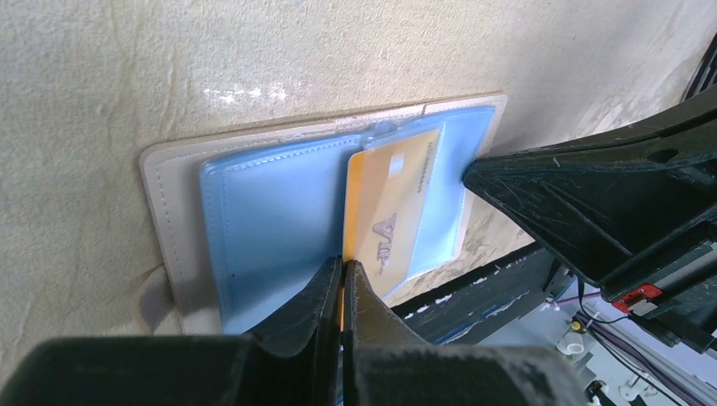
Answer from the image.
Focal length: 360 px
Prompt: Forward gap along the gripper's pointing direction between gripper tips and the gold credit card, in millimetres?
Response: 30

Prompt: How far sideways must you move the gripper to be aligned with the gold credit card, in millimetres? Positive means right.
Response: +19

Prompt: Which side of the fingers is the card holder seen at 272,188 on, and how far over, in millimetres? Count right as positive.
Response: -22

